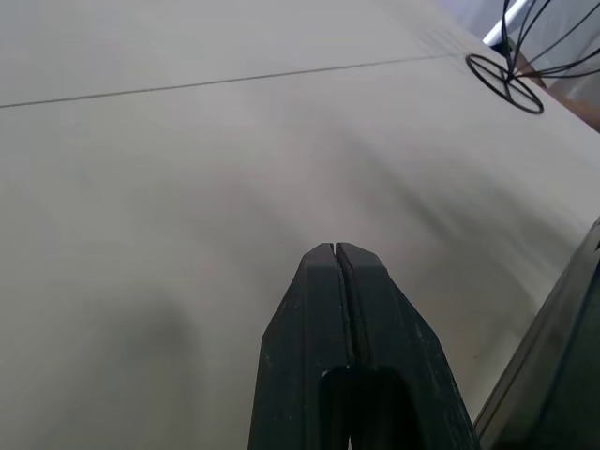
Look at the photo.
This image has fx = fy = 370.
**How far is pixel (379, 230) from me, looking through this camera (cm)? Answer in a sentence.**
I'd say 19.4 centimeters.

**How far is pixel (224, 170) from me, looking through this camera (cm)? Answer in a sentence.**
I'd say 17.4 centimeters.

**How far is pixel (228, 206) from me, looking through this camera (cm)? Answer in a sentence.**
I'd say 16.1 centimeters.

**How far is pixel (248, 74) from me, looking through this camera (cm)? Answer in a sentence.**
I'd say 23.6 centimeters.

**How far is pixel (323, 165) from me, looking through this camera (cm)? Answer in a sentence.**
I'd say 20.8 centimeters.

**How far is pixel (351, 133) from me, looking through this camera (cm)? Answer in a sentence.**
I'd say 24.3 centimeters.

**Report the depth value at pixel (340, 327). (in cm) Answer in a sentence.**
I'd estimate 6.3 centimeters.

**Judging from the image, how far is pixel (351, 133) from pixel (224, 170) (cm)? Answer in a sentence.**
It comes to 10.3 centimeters.

